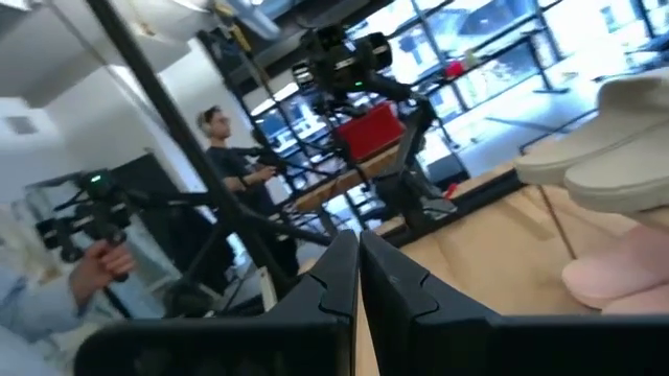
Tell me how far it is between the point at (139, 76) and the point at (150, 86). (Unit: centimetres)
roughly 2.7 cm

Would you say the point at (490, 46) lies more than 300 cm from where the camera is? Return a boolean.
true

Can you see whether the point at (139, 76) or the point at (474, 120) is farther from the camera?
the point at (474, 120)

So how far away from us is the point at (255, 224) in this picture? (Unit: centimetres)
roughly 80.2 cm

